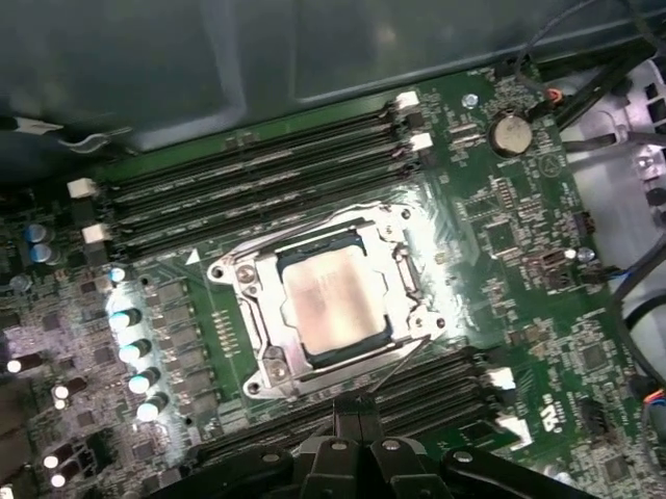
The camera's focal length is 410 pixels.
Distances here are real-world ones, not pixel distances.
> Judging from the image, how far is the point at [377, 208] from the point at [578, 30]?
roughly 0.143 m
> In this picture, how far from the camera is the coin battery?
roughly 0.209 m
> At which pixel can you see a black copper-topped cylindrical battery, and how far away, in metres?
not in this picture
> The thin metal lever at [400, 361]: less than 0.4 m from camera? Answer yes or no.
yes
